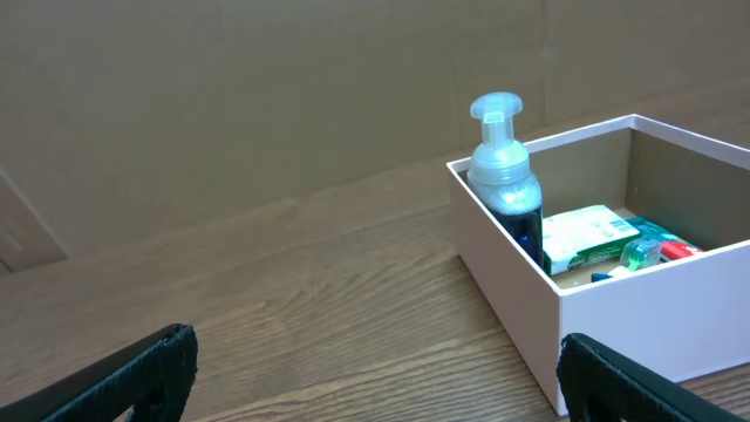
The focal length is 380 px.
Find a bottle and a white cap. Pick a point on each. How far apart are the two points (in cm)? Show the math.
Bottle: at (504, 183), depth ≈ 27.6 cm
White cap: at (500, 154), depth ≈ 27.3 cm
Offset in the image plane ≈ 2.1 cm
Depth offset = 27.6 - 27.3 = 0.3 cm
Distance = √(offset in the image plane² + depth offset²) = √(2.1² + 0.3²) = 2.1 cm
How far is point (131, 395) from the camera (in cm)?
7.2
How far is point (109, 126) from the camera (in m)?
0.512
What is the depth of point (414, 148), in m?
0.610
